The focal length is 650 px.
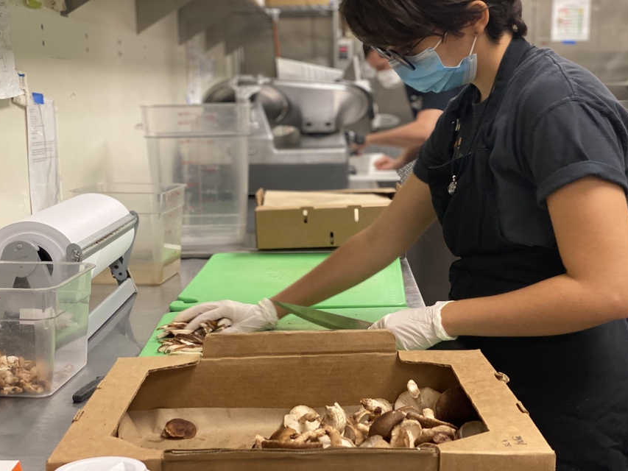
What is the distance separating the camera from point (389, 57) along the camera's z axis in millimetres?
1228

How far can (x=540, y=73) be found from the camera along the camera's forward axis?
1094 millimetres

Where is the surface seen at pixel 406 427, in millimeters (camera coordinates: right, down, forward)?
(113, 233, 793)

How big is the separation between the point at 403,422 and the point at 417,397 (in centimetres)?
10

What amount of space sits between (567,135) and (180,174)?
4.85 ft

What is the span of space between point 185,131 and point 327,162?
88cm

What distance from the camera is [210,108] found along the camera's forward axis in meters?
2.19

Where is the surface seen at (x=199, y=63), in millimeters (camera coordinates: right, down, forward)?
(-675, -1011, 3829)

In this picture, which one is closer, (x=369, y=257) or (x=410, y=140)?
(x=369, y=257)

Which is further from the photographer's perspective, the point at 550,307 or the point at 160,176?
the point at 160,176

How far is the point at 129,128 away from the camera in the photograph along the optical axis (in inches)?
96.4

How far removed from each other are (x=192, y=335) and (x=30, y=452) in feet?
1.46

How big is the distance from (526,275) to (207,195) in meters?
1.33

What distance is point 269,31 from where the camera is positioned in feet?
14.0

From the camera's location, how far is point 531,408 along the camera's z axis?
3.89 ft

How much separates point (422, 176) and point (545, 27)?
5.66 meters

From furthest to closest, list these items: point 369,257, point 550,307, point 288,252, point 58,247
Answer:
point 288,252 → point 369,257 → point 58,247 → point 550,307

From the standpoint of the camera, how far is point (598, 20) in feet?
20.5

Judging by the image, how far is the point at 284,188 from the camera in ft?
9.58

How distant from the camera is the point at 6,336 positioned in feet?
3.39

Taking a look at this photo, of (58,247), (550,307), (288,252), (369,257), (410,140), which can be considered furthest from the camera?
(410,140)

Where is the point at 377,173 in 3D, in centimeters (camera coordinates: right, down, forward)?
(36, -36, 374)

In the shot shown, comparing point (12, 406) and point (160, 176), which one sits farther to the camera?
point (160, 176)
